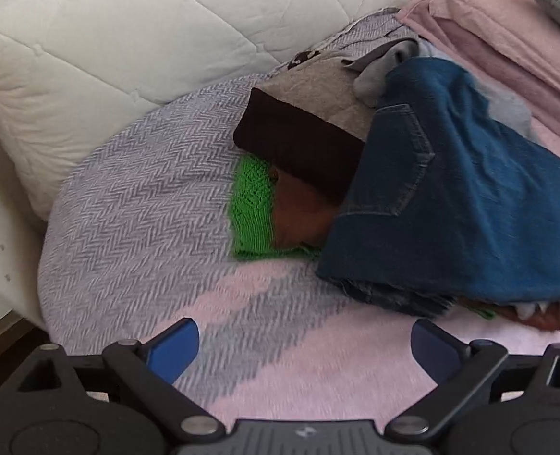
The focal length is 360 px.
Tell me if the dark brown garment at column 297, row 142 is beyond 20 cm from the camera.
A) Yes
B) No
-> A
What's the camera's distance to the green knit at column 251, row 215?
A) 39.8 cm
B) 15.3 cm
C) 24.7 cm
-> A
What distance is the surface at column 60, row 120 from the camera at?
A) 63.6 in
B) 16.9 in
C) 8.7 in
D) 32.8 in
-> B
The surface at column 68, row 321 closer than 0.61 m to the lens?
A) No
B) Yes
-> B
